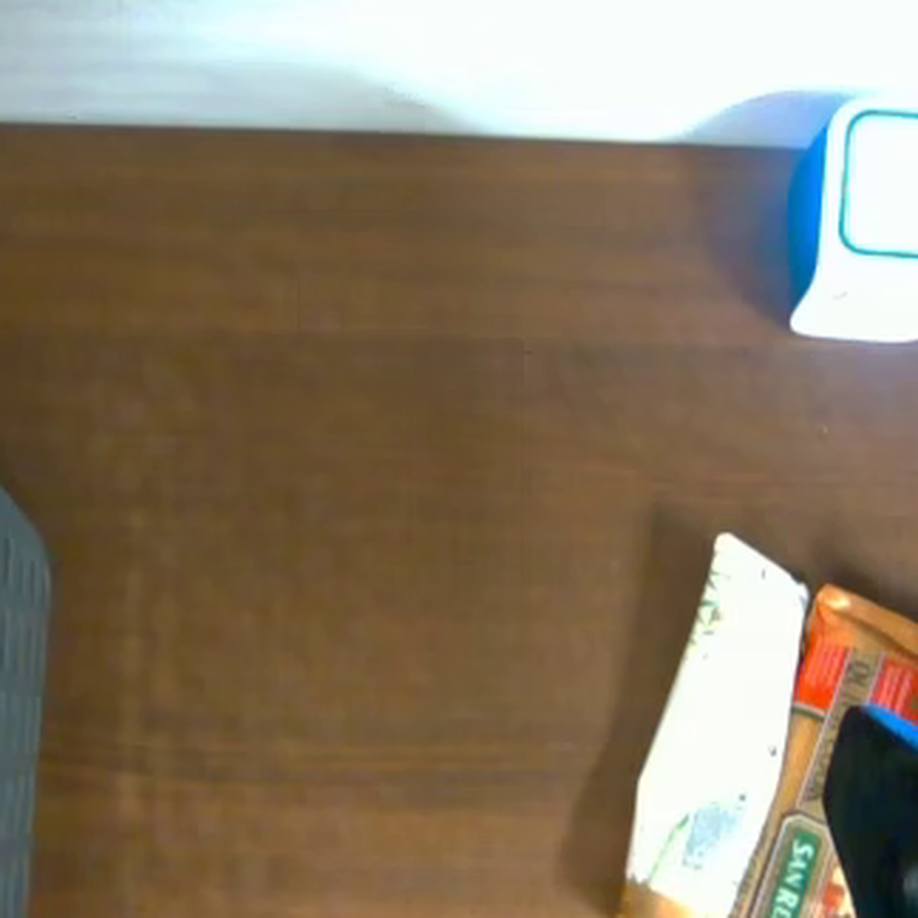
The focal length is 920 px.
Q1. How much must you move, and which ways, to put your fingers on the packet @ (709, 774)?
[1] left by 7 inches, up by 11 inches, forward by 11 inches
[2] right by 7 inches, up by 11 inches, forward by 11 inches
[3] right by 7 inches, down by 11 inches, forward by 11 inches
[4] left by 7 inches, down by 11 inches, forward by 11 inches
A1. 3

